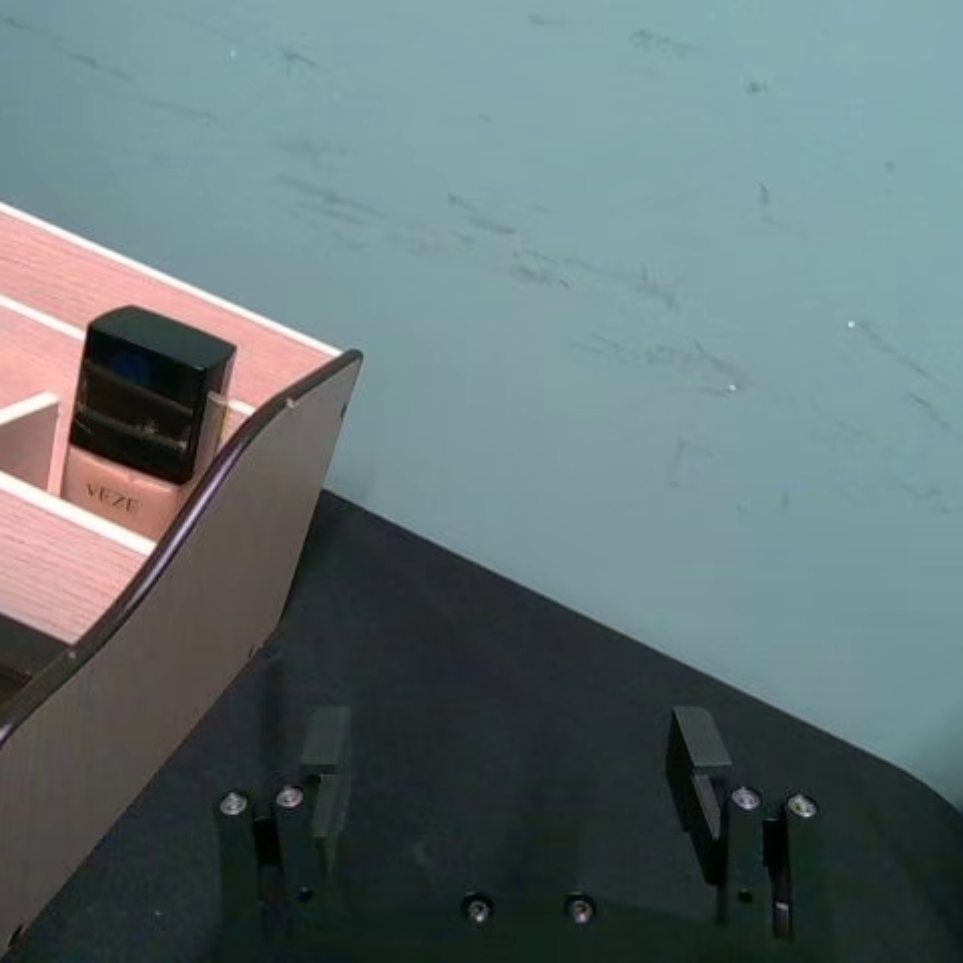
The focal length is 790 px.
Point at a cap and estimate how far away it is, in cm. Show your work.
Location: (151, 370)
Opposite edges: (126, 464), (174, 319)
Size in the image = sqrt((174 - 126)**2 + (464 - 319)**2) = 153 px
Physical size ~ 4.6 cm
Depth = focal length * physical size / size in the image = 790 * 4.6 / 153 = 23.8 cm
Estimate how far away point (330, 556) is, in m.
0.418
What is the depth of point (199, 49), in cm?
42.2
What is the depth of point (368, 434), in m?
0.477
